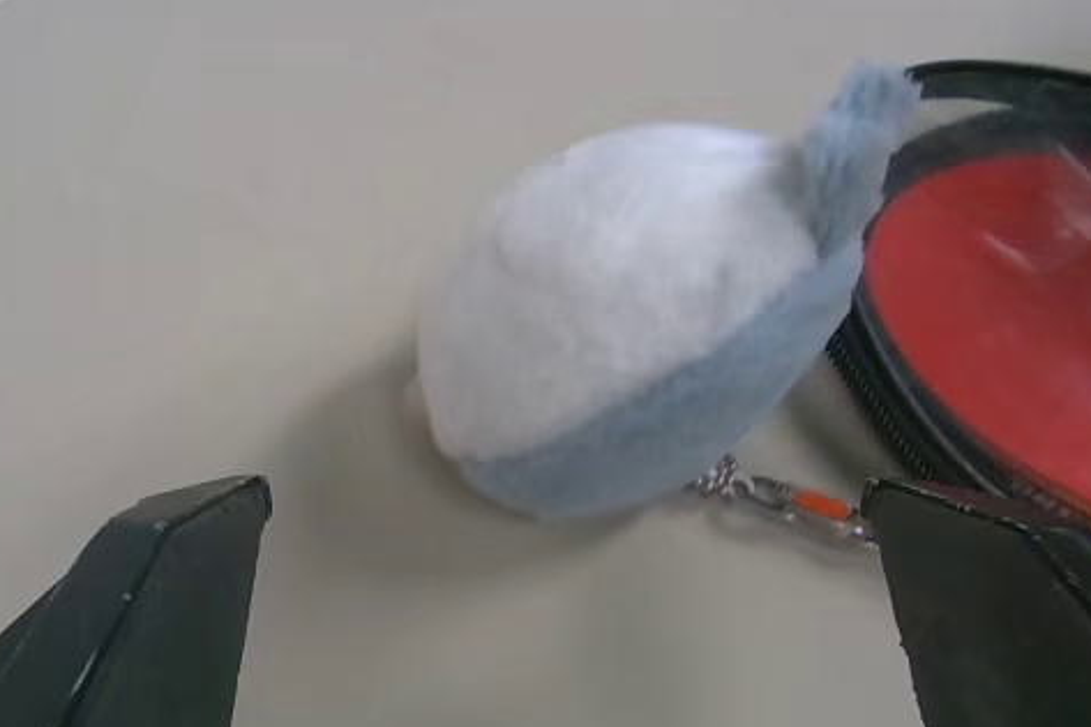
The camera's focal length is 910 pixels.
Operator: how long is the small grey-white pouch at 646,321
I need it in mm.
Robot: 91 millimetres
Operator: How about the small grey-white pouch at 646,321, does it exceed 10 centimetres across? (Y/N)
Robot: N
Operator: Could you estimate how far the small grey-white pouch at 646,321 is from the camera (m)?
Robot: 0.14 metres
